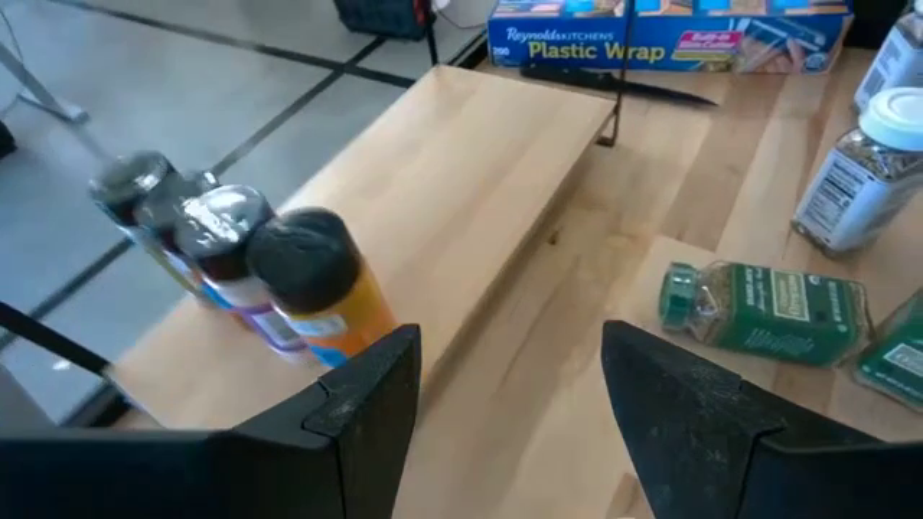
How far in front of the end effector tip, along its axis, is the orange-labelled jar located at <306, 260>? I need it in cm. Just the number.
Answer:
8.5
For the next grasp on the white-lidded jar located at <867, 182>, shift left or shift right?
Answer:
right
Forward distance along the gripper's pointing direction, fingertips to the white-lidded jar located at <867, 182>? I need it in cm. Just the number.
Answer:
18.8
I need to center on the orange-labelled jar located at <306, 260>. Shift left or right?
Answer:
left
In the gripper's frame of reference, is the white-lidded jar located at <867, 182> up or down from the jaws' axis, and how much? I need it in cm.
Answer:
up 0.5
